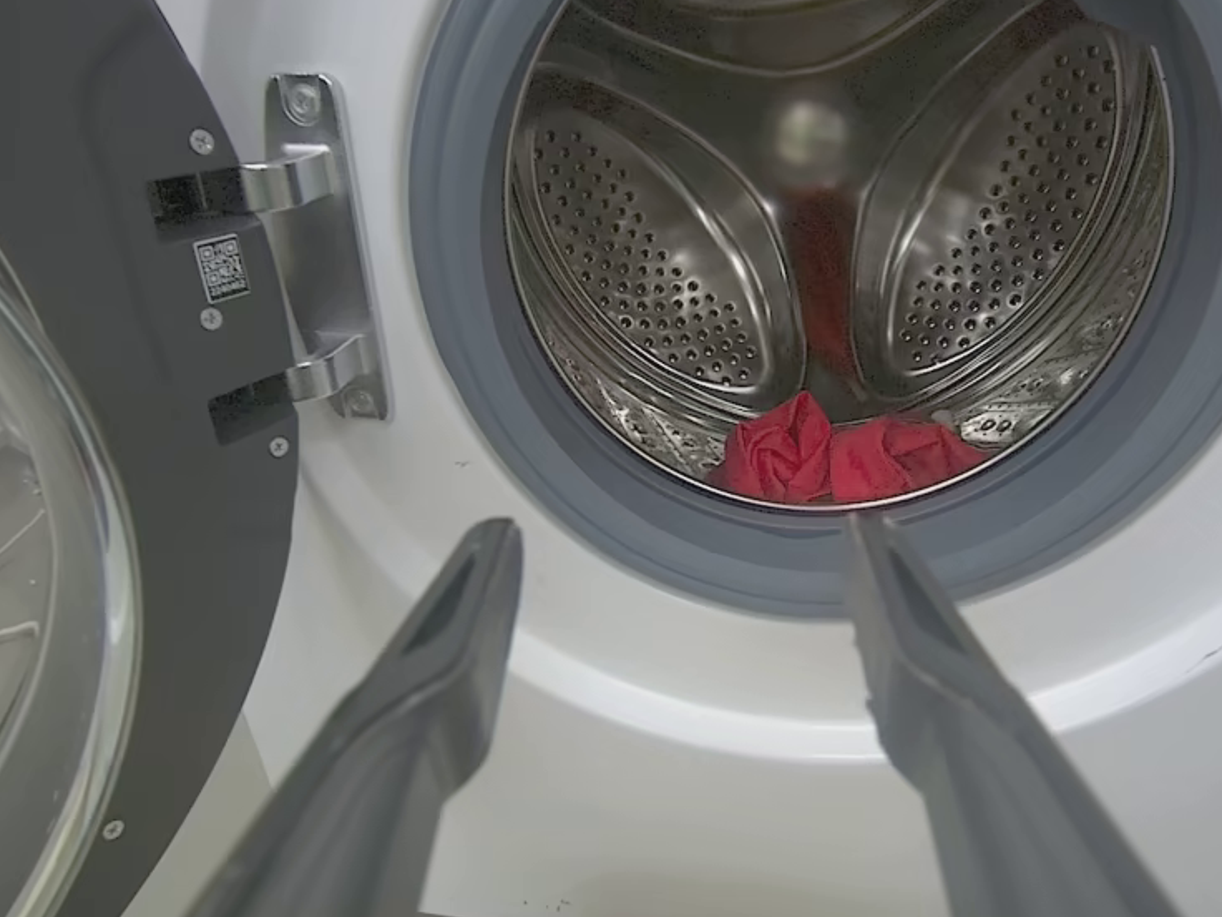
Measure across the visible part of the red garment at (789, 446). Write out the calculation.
Physical span ≈ 6.6 cm
Edges: (725, 445), (826, 448)
Apparent span = sqrt((826 - 725)^2 + (448 - 445)^2) = 101 px
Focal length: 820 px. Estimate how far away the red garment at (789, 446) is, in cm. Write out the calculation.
Distance from the camera = focal length * physical span / apparent span = 820 * 6.6 / 101 = 53.6 cm
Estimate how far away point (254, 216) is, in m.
0.297
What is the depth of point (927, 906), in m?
0.493
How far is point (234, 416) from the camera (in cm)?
30.5
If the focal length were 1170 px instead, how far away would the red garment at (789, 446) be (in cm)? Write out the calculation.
Distance from the camera = focal length * physical span / apparent span = 1170 * 6.6 / 101 = 76.5 cm
